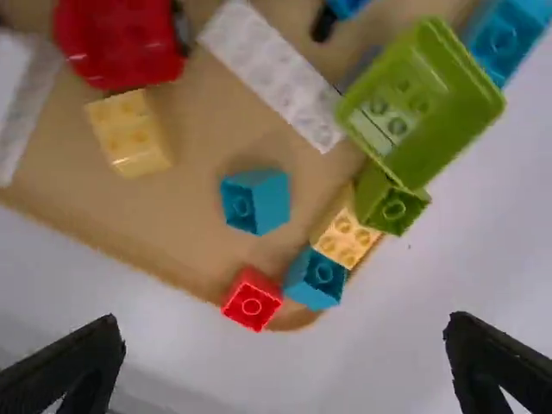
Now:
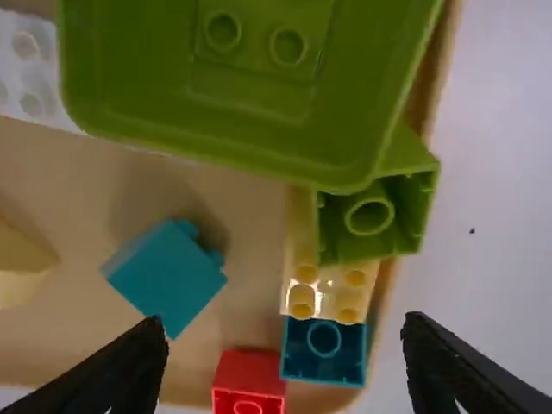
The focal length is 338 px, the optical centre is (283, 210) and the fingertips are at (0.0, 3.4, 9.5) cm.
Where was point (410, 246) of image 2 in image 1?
[397, 233]
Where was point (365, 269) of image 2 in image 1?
[371, 237]
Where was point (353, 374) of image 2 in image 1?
[333, 297]
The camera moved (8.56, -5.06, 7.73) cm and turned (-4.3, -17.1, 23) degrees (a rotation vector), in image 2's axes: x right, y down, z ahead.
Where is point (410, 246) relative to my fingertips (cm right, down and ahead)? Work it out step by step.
Match in image 1: (397, 233)
Lens distortion: small
Corrected for the turn = (397, 233) rotated by (4.3, 17.1, -23) degrees = (518, 133)
Shift in y = 133 - 246 = -113 px
Pixels from centre = 133 - 210 = -77 px
Depth = (focal length * move down - pixels from centre * move ahead) / shift = (338 * (-5.06) - (-77) * 7.73) / (-113) = (-1710.28 - (-595.21)) / (-113) = -1115.07 / (-113) = 9.9 cm
Right of the camera = (x - centre x) * depth / focal length = (410 - 283) * 9.9 / 338 = 3.7 cm
Down from the camera = (y - centre y) * depth / focal length = (246 - 210) * 9.9 / 338 = 1.1 cm
Offset = (right, down, depth) - fingertips = (3.7, 1.1, 9.9) - (0.0, 3.4, 9.5) = (3.7, -2.3, 0.4) cm
Would closing now pinch that exact spot? no
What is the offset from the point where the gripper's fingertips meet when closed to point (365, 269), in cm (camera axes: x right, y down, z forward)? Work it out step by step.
Match in image 1: (371, 237)
Lens distortion: small
Corrected for the turn = (371, 237) rotated by (4.3, 17.1, -23) degrees = (488, 150)
Shift in x = 488 - 365 = 123 px
Pixels from centre = 488 - 283 = 205 px
Depth = (focal length * move right - pixels from centre * move ahead) / shift = (338 * 8.56 - 205 * 7.73) / 123 = (2893.28 - 1584.65) / 123 = 1308.63 / 123 = 10.6 cm
Right of the camera = (x - centre x) * depth / focal length = (365 - 283) * 10.6 / 338 = 2.6 cm
Down from the camera = (y - centre y) * depth / focal length = (269 - 210) * 10.6 / 338 = 1.9 cm
Offset = (right, down, depth) - fingertips = (2.6, 1.9, 10.6) - (0.0, 3.4, 9.5) = (2.6, -1.5, 1.1) cm
Would closing now pinch that exact spot? no
